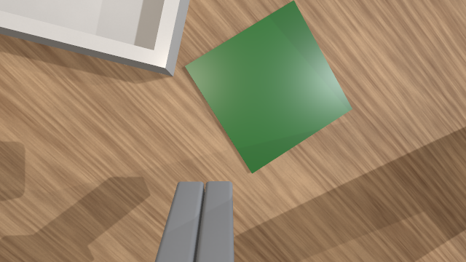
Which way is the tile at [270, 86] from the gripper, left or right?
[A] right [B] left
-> A
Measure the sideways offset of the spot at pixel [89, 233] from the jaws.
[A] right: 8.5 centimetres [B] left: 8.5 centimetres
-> B
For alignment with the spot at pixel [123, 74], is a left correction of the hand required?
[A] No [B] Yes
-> B
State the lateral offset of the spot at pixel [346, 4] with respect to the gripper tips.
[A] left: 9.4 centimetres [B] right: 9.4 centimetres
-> B
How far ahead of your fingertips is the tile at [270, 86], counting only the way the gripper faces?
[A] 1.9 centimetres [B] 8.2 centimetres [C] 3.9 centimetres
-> B
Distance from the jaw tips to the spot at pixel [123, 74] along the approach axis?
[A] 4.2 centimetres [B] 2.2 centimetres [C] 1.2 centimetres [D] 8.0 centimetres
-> D
